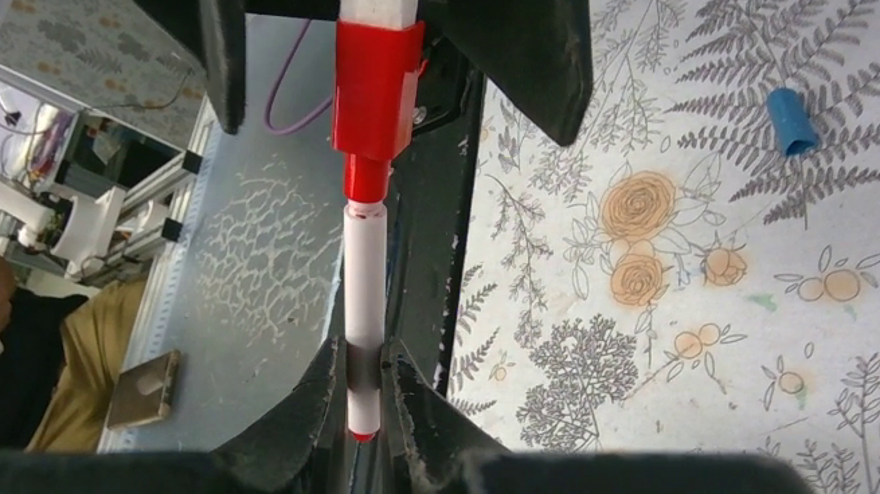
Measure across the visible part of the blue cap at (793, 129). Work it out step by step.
True span ≈ 3.1 cm
Opposite edges: (778, 89), (802, 152)
Apparent span = √((802 - 778)² + (152 - 89)²) = 67 px
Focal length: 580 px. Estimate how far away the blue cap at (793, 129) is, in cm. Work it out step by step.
Depth = focal length · true span / apparent span = 580 · 3.1 / 67 = 26.8 cm
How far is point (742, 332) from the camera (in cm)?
24.6
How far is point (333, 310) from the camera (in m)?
0.468
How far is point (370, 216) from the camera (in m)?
0.122
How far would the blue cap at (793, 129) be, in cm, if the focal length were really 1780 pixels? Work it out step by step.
Depth = focal length · true span / apparent span = 1780 · 3.1 / 67 = 82.4 cm
